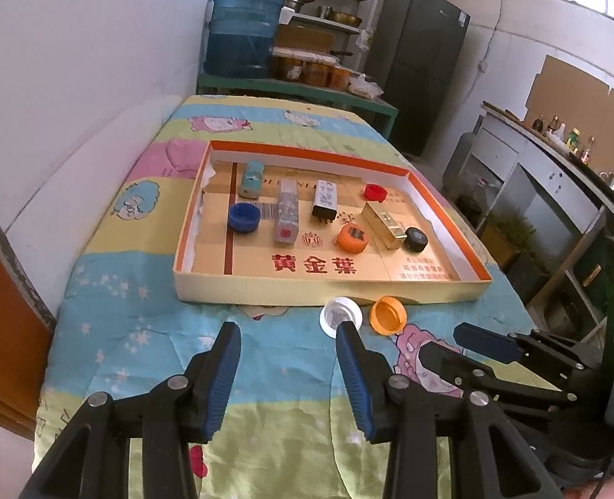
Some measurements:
(1) Ranking the spot at <449, 125> and the spot at <330, 379> by distance from the camera, which comes out farther?
Solution: spot at <449, 125>
(2) Estimate the distance from the camera to the spot at <68, 360>. Report lengths in metres. Just the number.
Solution: 0.123
(3) Along the viewing direction, how far away is the spot at <85, 197> in metres? Just the number.
Solution: 0.197
